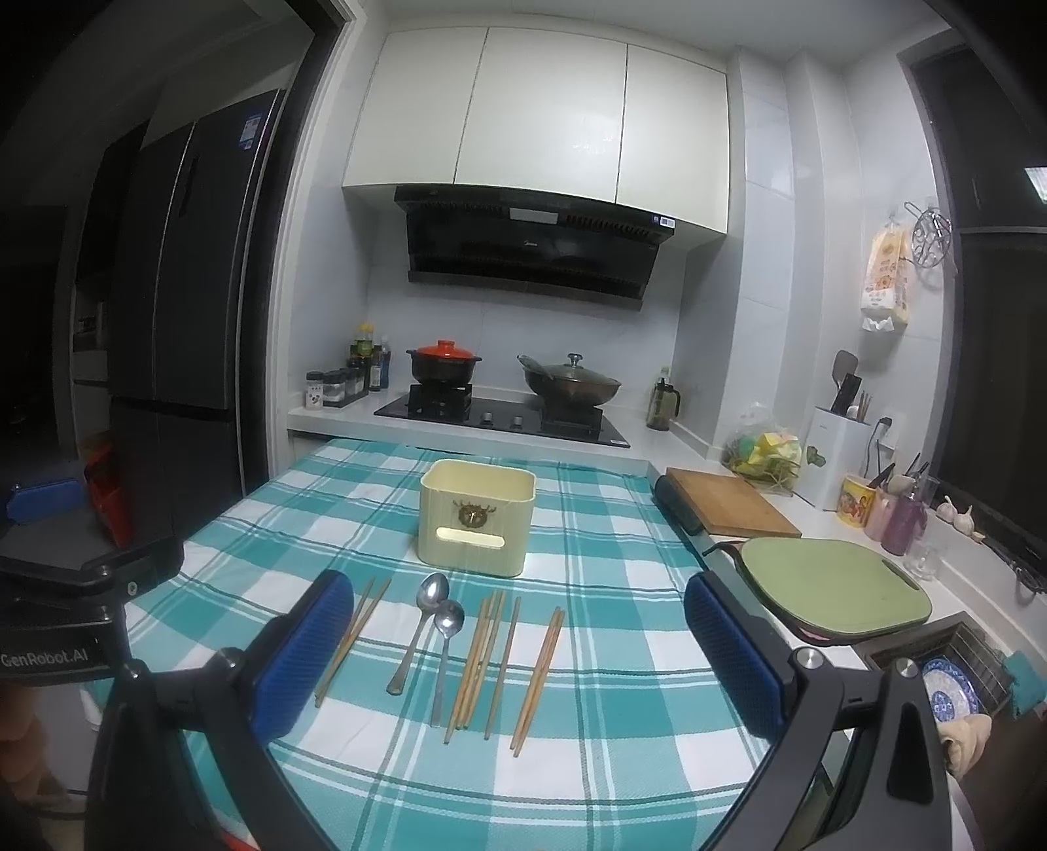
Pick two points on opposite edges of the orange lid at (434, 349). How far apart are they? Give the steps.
True size ≈ 14.7 cm
Edges: (417, 349), (462, 349)
Size in pixels = 462 − 417 = 45 px
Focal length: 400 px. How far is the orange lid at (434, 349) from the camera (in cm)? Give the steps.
Distance from the camera = focal length × true size ÷ size in pixels = 400 × 14.7 ÷ 45 = 130.7 cm
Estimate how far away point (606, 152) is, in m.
0.96
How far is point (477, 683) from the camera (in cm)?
36.6
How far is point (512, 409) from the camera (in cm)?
139.4
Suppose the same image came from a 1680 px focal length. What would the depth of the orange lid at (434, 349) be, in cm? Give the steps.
Distance from the camera = focal length × true size ÷ size in pixels = 1680 × 14.7 ÷ 45 = 548.8 cm
